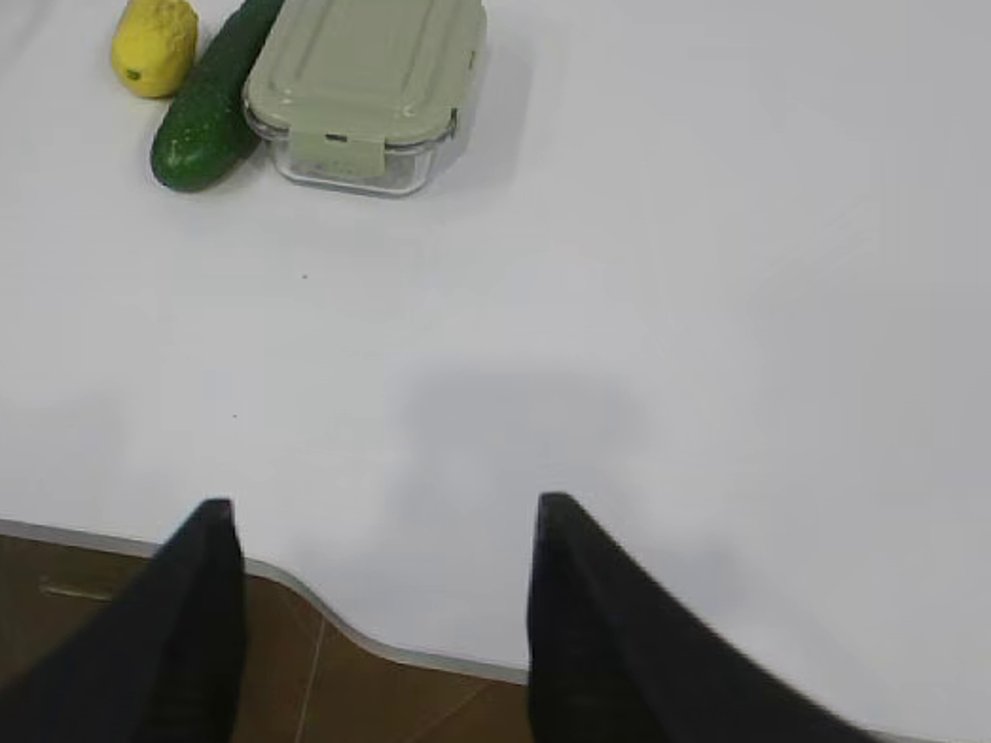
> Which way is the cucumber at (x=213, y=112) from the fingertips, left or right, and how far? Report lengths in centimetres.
7.7 centimetres to the left.
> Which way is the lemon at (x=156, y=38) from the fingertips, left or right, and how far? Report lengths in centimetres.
11.1 centimetres to the left.
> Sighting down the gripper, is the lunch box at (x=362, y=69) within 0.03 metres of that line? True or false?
True.
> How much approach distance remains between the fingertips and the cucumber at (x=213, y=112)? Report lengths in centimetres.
38.3 centimetres.
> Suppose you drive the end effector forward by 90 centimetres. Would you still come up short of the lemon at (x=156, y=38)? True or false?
False.
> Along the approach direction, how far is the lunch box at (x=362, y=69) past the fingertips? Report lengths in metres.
0.369 metres.
